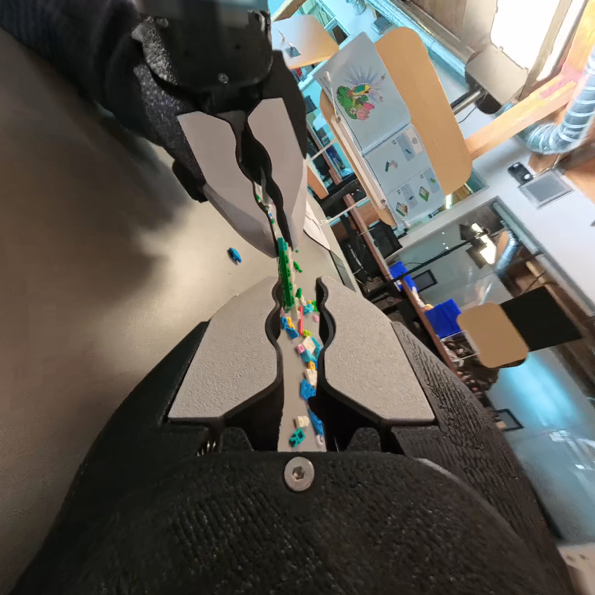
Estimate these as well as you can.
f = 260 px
1. Compared with pixel <491, 219>, is pixel <305, 114> farther from the camera? Answer in JSON.
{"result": false}
2. Pixel <314, 264> is how far from the camera? (in inches) Answer in JSON.
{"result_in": 19}
3. Is pixel <275, 196> less than 10 inches away from where the picture was taken? Answer in JSON.
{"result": true}
